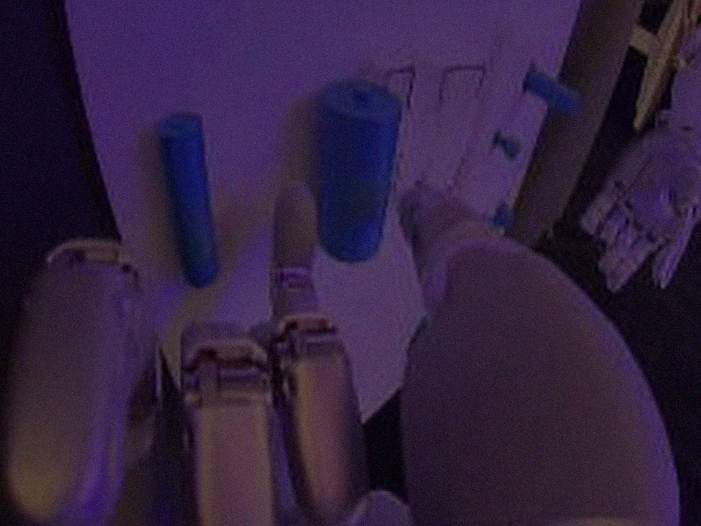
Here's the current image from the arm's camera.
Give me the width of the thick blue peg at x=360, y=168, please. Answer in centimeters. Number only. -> 2.9
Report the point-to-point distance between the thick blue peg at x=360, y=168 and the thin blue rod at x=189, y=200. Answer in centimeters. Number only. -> 6.2
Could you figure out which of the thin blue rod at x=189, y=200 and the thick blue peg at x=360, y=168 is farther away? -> thick blue peg
